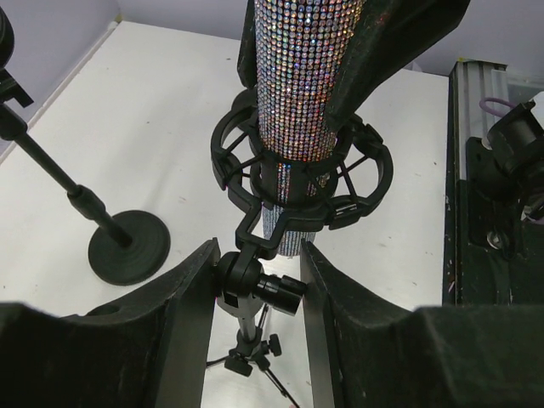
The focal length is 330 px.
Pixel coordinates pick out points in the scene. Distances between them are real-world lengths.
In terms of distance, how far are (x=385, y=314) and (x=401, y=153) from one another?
529mm

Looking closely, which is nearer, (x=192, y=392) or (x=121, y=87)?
(x=192, y=392)

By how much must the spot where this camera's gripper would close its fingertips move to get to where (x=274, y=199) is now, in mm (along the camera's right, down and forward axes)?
(7, -23, 9)

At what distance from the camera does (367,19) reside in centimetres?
11.4

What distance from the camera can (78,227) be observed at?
1.585ft

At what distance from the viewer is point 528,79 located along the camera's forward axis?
2.079ft

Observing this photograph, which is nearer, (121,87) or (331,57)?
(331,57)

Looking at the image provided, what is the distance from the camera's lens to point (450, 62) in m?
0.668

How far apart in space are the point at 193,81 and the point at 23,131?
16.68 inches

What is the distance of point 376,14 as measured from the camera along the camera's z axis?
11.3 cm

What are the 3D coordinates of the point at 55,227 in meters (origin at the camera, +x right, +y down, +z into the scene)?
(-0.320, 0.028, 0.483)

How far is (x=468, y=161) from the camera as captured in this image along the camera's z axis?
0.533 meters

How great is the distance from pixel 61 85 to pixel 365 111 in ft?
1.888

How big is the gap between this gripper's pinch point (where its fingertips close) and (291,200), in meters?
0.028

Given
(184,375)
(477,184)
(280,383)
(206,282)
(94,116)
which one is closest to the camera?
(184,375)

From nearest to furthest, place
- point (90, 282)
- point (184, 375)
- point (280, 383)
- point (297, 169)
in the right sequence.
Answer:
1. point (184, 375)
2. point (297, 169)
3. point (280, 383)
4. point (90, 282)

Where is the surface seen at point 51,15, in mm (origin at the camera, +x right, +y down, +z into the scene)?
(-404, -349, 597)

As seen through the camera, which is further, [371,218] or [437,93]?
[437,93]

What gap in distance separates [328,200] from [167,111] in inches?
20.46

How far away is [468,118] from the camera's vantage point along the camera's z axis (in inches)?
23.06

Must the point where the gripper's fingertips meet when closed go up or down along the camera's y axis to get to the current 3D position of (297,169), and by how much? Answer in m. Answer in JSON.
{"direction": "up", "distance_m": 0.035}

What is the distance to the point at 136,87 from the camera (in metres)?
0.627

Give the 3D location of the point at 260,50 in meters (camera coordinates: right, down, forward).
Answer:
(-0.005, -0.056, 0.118)

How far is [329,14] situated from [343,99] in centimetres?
2.9

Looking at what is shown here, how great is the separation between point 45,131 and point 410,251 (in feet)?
2.073

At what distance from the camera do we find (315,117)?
129 mm

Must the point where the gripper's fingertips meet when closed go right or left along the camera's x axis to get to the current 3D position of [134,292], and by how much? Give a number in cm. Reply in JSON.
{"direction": "left", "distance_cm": 3.2}
